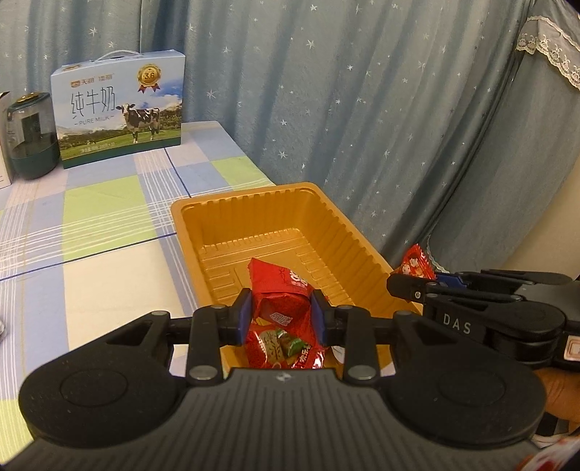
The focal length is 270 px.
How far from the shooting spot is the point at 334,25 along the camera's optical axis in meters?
0.59

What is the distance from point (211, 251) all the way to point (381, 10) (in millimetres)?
840

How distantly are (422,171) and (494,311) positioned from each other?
0.98m

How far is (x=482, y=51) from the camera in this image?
66.5 centimetres

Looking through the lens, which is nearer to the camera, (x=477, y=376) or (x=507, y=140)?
(x=477, y=376)

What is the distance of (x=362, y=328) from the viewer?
0.277 ft

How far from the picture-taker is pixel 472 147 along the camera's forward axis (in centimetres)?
93.1

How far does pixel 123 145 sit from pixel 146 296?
0.35 meters

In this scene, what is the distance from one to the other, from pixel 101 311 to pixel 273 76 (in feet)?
2.30

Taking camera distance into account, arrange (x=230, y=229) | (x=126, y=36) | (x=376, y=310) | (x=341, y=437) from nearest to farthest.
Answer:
(x=341, y=437)
(x=376, y=310)
(x=230, y=229)
(x=126, y=36)

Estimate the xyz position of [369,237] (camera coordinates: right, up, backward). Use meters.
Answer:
(0.392, -0.038, -1.188)

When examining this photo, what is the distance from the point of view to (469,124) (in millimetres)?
873

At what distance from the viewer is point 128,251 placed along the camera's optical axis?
0.32 metres

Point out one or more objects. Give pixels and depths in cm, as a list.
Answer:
- orange tray (231,214): 35.4 cm
- red snack packet (281,286): 14.7 cm
- checked tablecloth (108,225): 34.1 cm
- milk carton box (119,108): 41.8 cm

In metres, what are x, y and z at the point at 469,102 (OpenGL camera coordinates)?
(0.772, 0.523, -0.835)

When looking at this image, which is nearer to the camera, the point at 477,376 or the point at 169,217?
the point at 477,376

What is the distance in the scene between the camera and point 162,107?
1.543ft

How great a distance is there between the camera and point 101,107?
0.39 metres
